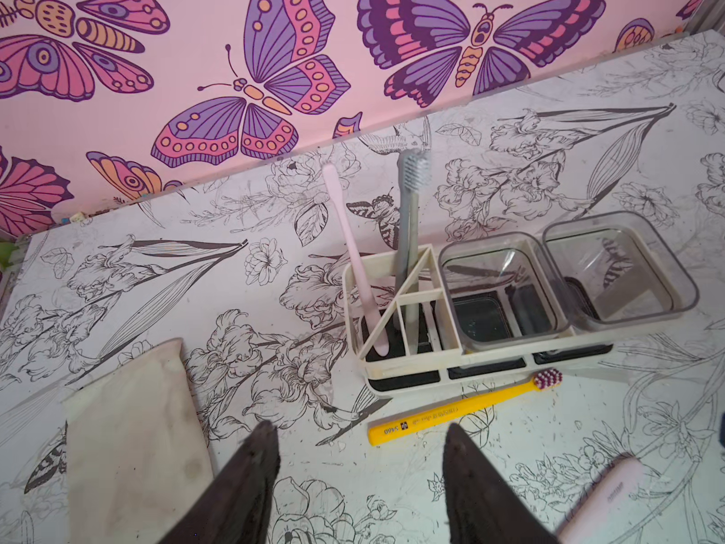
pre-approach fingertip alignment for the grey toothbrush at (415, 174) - Right: 3.3 centimetres; up: 5.2 centimetres.
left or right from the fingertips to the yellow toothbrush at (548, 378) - Right.
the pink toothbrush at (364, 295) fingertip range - 13.3 centimetres.
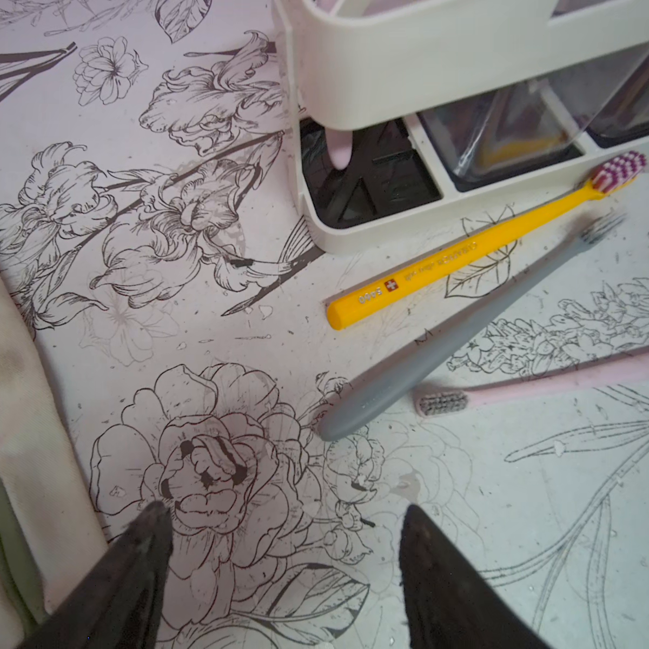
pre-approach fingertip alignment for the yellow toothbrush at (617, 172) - Right: 17.2 centimetres; up: 6.6 centimetres.
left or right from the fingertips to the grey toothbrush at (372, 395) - Right.
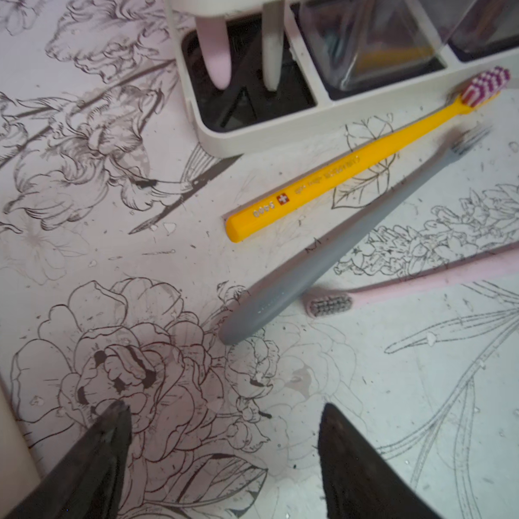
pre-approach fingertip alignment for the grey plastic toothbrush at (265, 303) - Right: 2.1 centimetres; up: 0.0 centimetres.
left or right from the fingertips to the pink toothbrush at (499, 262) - Right.
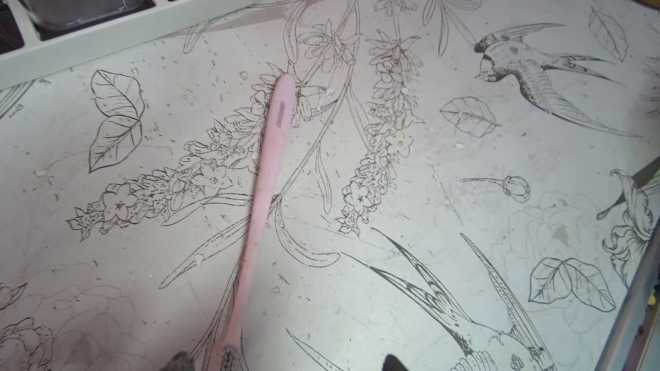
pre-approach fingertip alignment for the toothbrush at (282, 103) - Left: 0.3 centimetres; up: 5.5 centimetres.
